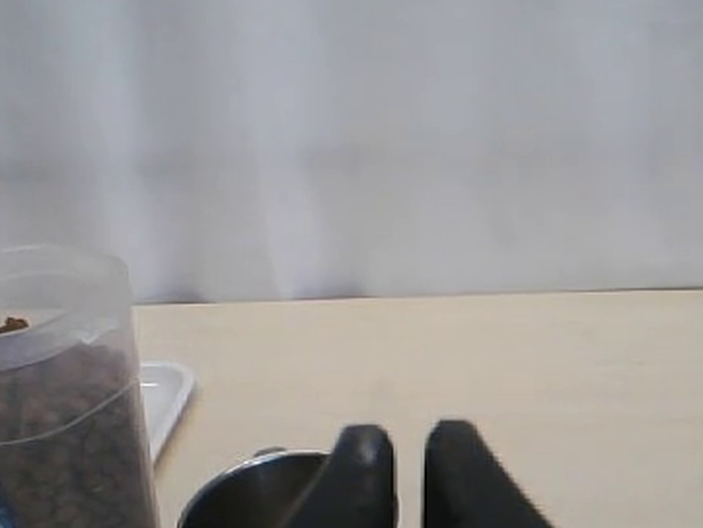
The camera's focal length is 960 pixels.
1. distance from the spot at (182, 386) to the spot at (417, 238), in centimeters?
21.2 centimetres.
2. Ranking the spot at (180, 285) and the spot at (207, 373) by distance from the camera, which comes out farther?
The spot at (180, 285).
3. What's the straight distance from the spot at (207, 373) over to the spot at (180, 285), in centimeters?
13.0 centimetres.
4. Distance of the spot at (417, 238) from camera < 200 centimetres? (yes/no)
Yes.
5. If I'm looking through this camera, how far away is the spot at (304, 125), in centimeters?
68.2 centimetres.
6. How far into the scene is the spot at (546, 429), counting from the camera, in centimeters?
54.8 centimetres.
